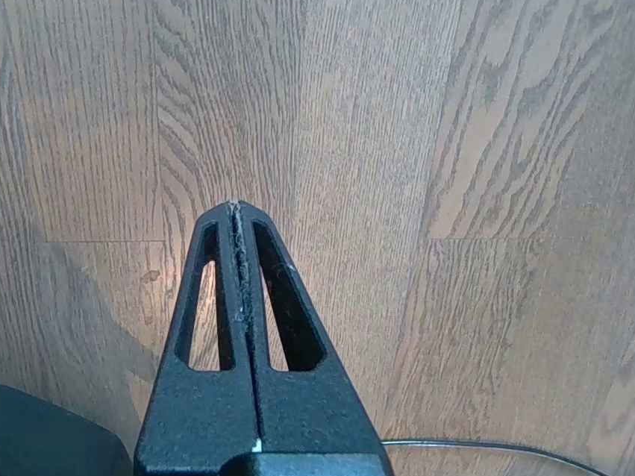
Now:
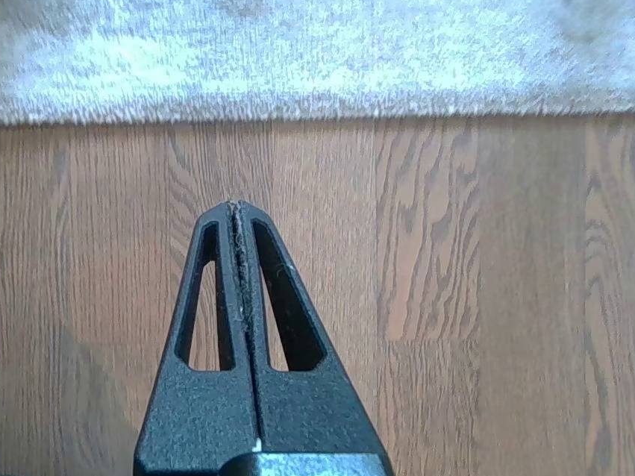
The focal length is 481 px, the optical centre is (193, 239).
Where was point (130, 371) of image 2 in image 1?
[115, 273]
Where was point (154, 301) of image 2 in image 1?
[139, 193]
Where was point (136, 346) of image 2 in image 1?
[121, 245]
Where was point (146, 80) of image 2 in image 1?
out of view
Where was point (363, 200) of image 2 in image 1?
[433, 54]
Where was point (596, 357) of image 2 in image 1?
out of view
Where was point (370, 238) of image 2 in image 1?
[433, 110]
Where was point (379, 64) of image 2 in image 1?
out of view
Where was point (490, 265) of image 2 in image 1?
[587, 147]
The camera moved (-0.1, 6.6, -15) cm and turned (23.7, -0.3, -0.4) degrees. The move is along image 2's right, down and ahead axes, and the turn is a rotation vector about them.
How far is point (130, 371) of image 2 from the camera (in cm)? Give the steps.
Same point in image 1: (115, 273)
Lens distortion: small
Corrected for the turn = (115, 273) rotated by (-23.7, 0.3, 0.4) degrees = (107, 491)
Shift in y = 491 - 371 = 120 px
Pixels from centre = 491 - 239 = 252 px
Depth = (focal length * move down - pixels from centre * move ahead) / shift = (481 * 6.6 - 252 * (-15)) / 120 = (3174.6 - (-3780)) / 120 = 6954.6 / 120 = 58.0 cm
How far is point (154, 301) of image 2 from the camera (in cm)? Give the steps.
Same point in image 1: (139, 193)
Lens distortion: small
Corrected for the turn = (139, 193) rotated by (-23.7, 0.3, 0.4) degrees = (139, 397)
Shift in y = 397 - 301 = 96 px
Pixels from centre = 397 - 239 = 158 px
Depth = (focal length * move down - pixels from centre * move ahead) / shift = (481 * 6.6 - 158 * (-15)) / 96 = (3174.6 - (-2370)) / 96 = 5544.6 / 96 = 57.8 cm
